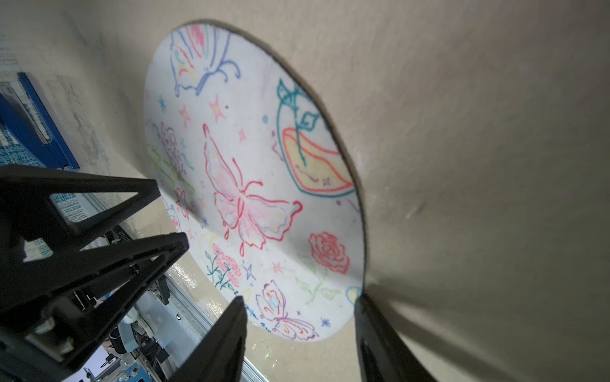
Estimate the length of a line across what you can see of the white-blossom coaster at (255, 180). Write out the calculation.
Actual span ≈ 16.2 cm
Edges: (183, 26), (324, 338)
Span in pixels = √((324 − 183)² + (338 − 26)²) = 342 px
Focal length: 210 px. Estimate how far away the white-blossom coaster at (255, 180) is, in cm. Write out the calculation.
Distance = focal length × actual span ÷ span in pixels = 210 × 16.2 ÷ 342 = 9.9 cm
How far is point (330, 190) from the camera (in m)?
0.083
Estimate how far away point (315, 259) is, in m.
0.104
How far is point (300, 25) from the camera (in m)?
0.065
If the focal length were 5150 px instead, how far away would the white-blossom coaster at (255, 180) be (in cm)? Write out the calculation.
Distance = focal length × actual span ÷ span in pixels = 5150 × 16.2 ÷ 342 = 243.9 cm
